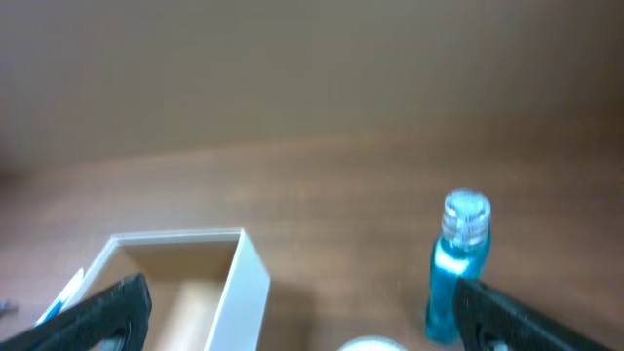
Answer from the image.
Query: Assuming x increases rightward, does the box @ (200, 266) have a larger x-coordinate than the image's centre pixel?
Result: no
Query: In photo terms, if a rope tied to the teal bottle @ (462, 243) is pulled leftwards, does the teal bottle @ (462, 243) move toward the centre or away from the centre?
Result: toward the centre
